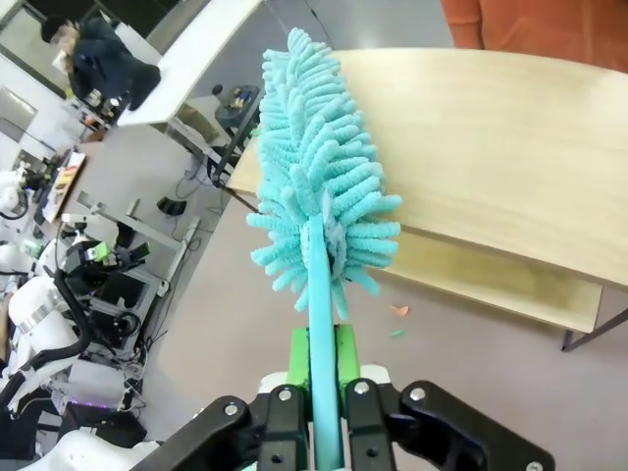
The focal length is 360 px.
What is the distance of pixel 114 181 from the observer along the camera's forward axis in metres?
3.159

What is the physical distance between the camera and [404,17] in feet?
6.799

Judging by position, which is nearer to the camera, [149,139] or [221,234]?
[221,234]

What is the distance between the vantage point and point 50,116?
405.0 cm

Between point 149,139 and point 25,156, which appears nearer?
point 149,139

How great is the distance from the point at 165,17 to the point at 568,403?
263.98 inches

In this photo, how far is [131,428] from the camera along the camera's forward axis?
69.73 inches

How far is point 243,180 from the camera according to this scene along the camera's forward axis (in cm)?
35.8

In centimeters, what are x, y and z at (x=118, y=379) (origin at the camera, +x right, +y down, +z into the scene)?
(-124.2, 87.4, 188.5)

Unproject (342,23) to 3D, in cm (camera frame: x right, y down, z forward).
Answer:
(22.9, -171.0, 238.7)

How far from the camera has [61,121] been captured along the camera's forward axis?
165.56 inches

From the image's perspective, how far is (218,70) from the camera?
7.058 ft

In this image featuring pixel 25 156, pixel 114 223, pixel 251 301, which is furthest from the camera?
pixel 25 156

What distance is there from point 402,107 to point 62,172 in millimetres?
1983

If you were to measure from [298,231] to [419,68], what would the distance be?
23.7 cm

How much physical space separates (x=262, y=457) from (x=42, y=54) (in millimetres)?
6036

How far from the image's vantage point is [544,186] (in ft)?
0.679

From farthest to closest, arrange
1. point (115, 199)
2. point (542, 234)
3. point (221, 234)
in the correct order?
point (115, 199) → point (221, 234) → point (542, 234)

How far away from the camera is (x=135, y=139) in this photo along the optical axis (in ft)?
10.834

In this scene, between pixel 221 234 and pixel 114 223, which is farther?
pixel 114 223

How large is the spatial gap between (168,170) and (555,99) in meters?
2.842

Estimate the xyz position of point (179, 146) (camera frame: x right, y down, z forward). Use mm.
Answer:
(-1126, -795, 2735)

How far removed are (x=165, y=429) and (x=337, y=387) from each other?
2.143 m
